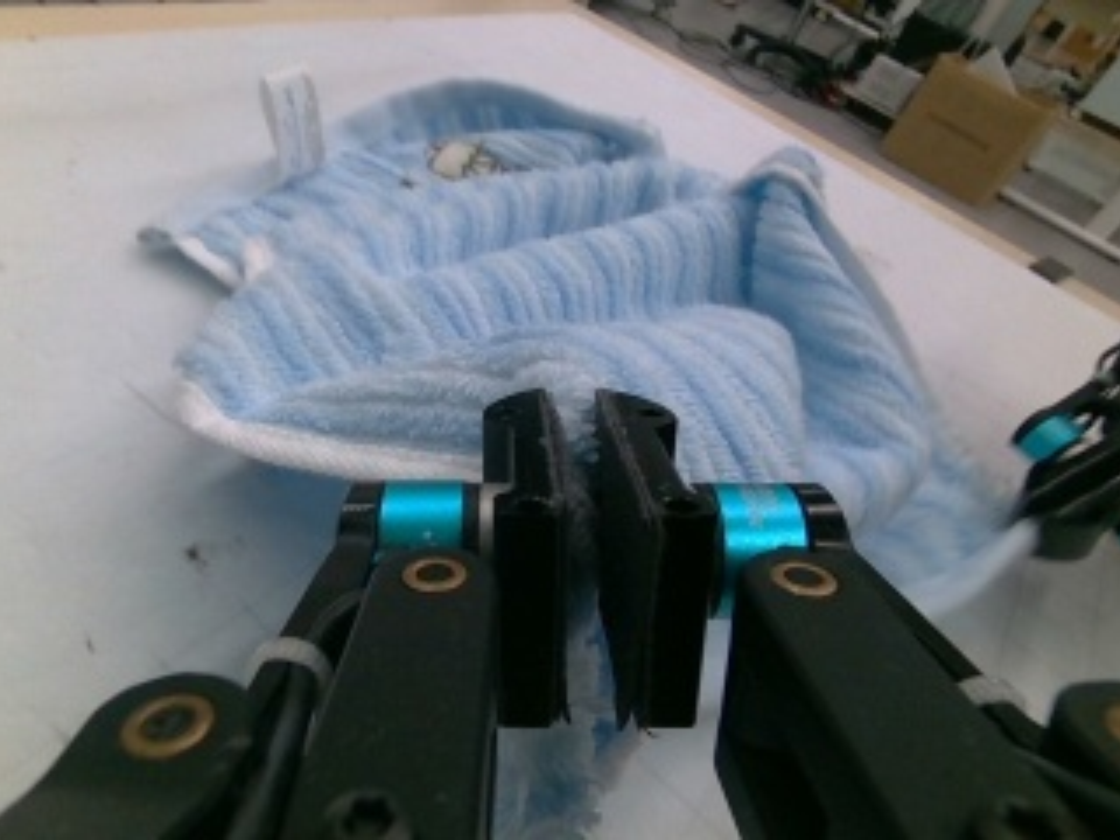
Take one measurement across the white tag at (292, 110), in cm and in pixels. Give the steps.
Real size ~ 3.4 cm
Edge pixels: (283, 73), (307, 171)
Size in pixels = sqrt((307 - 283)**2 + (171 - 73)**2) = 101 px
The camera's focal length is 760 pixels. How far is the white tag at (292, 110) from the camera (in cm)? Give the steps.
Depth = focal length * real size / size in pixels = 760 * 3.4 / 101 = 25.6 cm
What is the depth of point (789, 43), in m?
3.088
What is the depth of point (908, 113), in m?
2.750
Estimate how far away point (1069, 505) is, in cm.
21.3
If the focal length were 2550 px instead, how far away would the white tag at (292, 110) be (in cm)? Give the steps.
Depth = focal length * real size / size in pixels = 2550 * 3.4 / 101 = 85.8 cm
